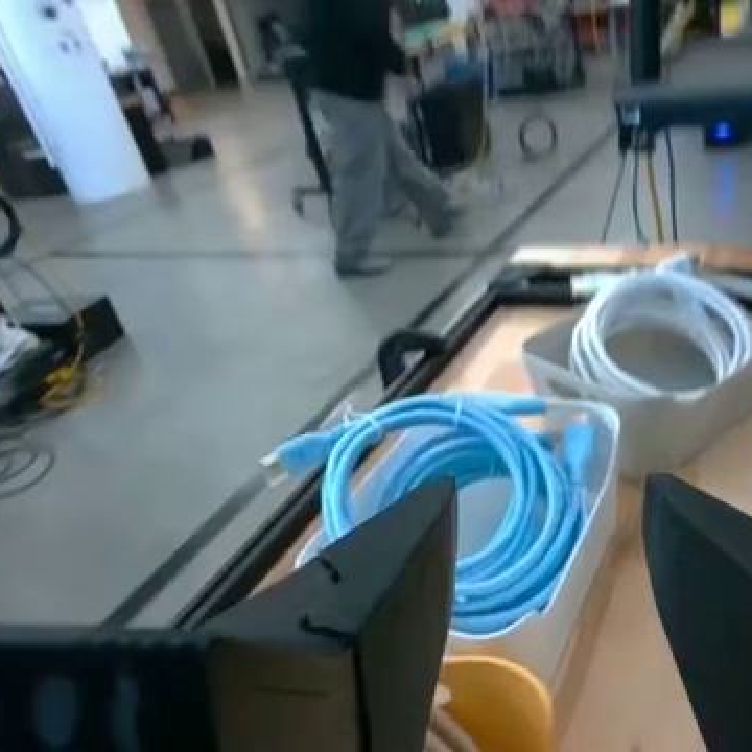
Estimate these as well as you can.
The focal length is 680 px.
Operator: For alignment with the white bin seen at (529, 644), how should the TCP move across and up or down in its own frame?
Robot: 1.5 cm right; 18.8 cm down
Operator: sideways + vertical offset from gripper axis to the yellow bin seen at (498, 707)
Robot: 0.2 cm left; 18.4 cm down
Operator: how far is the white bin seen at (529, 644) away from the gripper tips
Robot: 26.2 cm
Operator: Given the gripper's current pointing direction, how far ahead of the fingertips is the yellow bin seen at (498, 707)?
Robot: 13.8 cm
